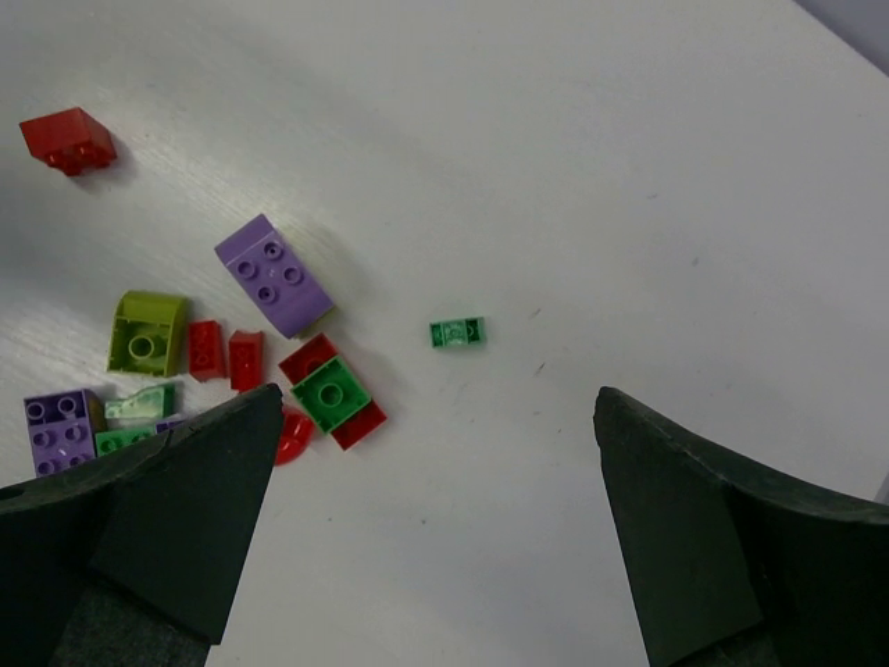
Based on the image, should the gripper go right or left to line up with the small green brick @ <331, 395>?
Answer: left
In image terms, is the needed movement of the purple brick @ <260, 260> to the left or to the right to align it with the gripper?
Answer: right
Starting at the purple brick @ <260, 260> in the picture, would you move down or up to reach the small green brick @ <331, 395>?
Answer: down
